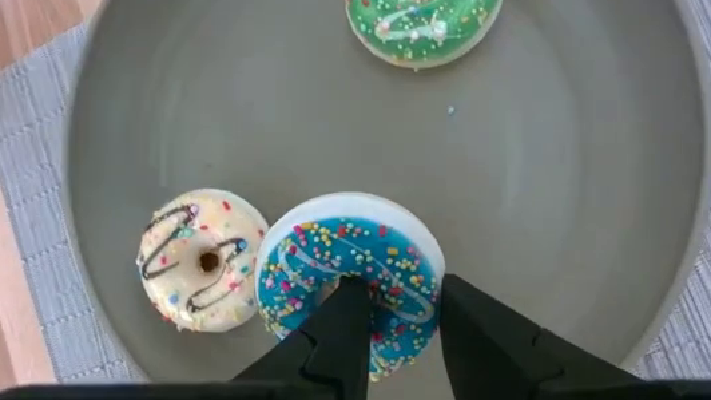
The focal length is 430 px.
Could you estimate how far the blue-iced donut seen at (389, 256) is from the camera? Don't use digits. Answer: Ninety-four millimetres.
Looking at this photo, what's the depth of the green-iced donut seen at (421, 10)? Don't use digits. Answer: One hundred twenty-nine millimetres.
Which sits in front relative to the camera, the yellow-iced donut seen at (202, 261) or the spot at (658, 304)? Answer: The spot at (658, 304).
what's the real distance the yellow-iced donut seen at (202, 261) to the green-iced donut seen at (421, 10)
Don't use digits. Answer: One hundred eight millimetres.
Distance of the blue-iced donut seen at (389, 256) relative to the spot at (658, 304)? Don't use digits. Answer: Seventy-two millimetres.
Kindly provide the distance between the spot at (158, 376) and the spot at (59, 12). Don't use digits. Answer: One hundred sixty-two millimetres.
Guess how far the spot at (201, 59) is from the lens. Don't use digits. Answer: One hundred sixty-three millimetres.
